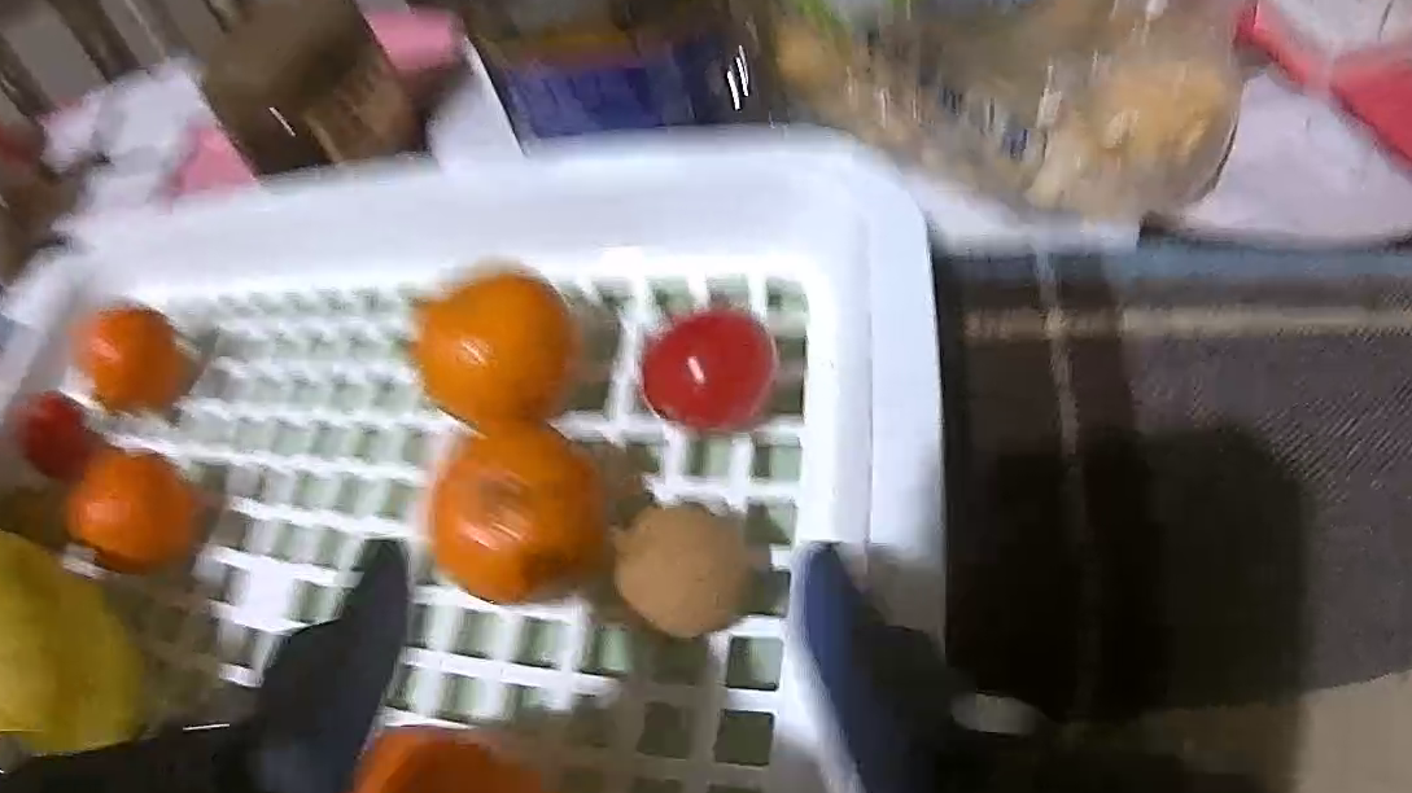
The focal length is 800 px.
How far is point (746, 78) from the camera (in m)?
0.22
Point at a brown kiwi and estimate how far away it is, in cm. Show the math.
Pixel: (685, 569)
Edge pixels: (615, 548), (748, 592)
Size in pixels = sqrt((748 - 615)^2 + (592 - 548)^2) = 140 px
Physical size ≈ 2.8 cm
Depth = focal length * physical size / size in pixels = 800 * 2.8 / 140 = 16.0 cm
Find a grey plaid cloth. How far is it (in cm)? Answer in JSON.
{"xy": [1253, 446], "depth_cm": 14.7}
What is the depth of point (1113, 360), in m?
0.17
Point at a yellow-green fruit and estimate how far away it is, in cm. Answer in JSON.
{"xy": [1, 660], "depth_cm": 13.0}
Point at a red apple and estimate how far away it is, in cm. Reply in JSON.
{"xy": [711, 368], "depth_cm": 16.6}
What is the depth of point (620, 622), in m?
0.16
